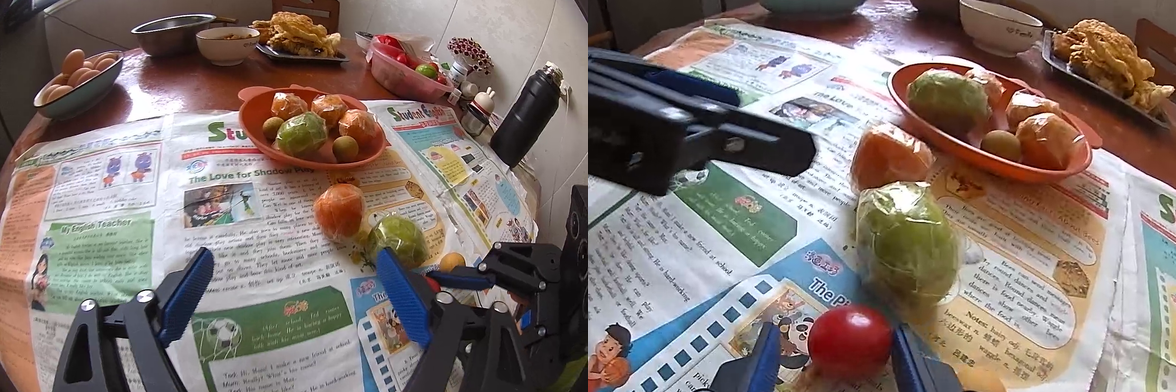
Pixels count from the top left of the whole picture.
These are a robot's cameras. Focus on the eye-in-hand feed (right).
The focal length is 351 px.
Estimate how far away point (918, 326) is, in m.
0.142
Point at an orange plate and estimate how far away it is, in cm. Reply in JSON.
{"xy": [1077, 163], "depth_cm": 17.7}
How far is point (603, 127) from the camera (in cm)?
7.2
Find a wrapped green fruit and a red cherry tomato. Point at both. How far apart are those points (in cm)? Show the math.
Wrapped green fruit: pixel (906, 248), depth ≈ 12.4 cm
Red cherry tomato: pixel (850, 342), depth ≈ 11.5 cm
Gap in the image plane ≈ 3.8 cm
Depth gap = 12.4 - 11.5 = 0.9 cm
Total distance = sqrt(gap in the image plane^2 + depth gap^2) = sqrt(3.8^2 + 0.9^2) = 3.9 cm
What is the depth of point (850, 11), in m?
0.432
